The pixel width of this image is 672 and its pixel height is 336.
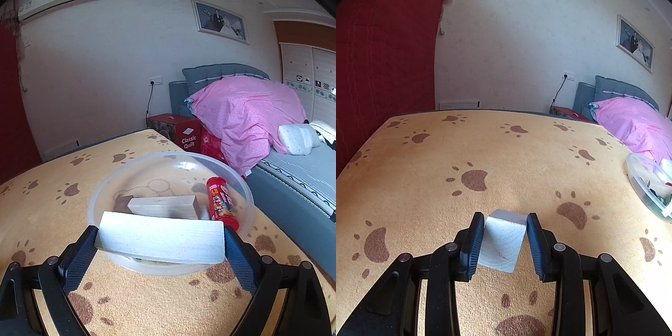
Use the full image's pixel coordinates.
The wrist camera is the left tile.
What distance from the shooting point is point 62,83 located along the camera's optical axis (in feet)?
3.658

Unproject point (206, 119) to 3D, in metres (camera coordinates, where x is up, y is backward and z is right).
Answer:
(0.424, -1.320, 0.334)

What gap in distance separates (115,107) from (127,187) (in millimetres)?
1433

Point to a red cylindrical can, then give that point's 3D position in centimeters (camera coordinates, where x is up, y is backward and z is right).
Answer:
[222, 204], at (-4.2, -17.9, 6.5)

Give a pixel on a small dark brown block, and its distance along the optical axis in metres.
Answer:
(122, 203), 0.221 metres

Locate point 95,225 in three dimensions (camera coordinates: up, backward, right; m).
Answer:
(-0.067, -0.168, -0.087)

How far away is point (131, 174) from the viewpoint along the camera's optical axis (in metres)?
0.289

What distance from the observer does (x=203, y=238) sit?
96 millimetres

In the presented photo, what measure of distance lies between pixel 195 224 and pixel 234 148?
1.102 metres

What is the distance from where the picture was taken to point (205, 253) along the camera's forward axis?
0.295ft

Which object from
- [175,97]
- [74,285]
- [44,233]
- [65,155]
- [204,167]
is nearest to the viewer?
[74,285]

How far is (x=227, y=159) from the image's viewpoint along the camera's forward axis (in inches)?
45.96

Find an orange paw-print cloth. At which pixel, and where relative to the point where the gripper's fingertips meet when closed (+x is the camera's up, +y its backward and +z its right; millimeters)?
[38,206], offset (-25, -113, -257)

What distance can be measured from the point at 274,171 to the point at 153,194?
931 millimetres

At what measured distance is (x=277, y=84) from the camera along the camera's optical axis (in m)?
1.430

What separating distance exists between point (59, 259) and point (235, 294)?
158mm

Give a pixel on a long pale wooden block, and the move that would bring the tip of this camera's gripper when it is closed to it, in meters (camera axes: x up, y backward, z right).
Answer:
[161,242], offset (0.000, 0.030, 0.001)

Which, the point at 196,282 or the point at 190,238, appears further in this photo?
the point at 196,282

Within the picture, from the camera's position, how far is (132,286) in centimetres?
12.9

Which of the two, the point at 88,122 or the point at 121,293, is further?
the point at 88,122

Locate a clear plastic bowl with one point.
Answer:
(98,196)

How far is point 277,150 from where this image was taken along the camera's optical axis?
95.4 cm
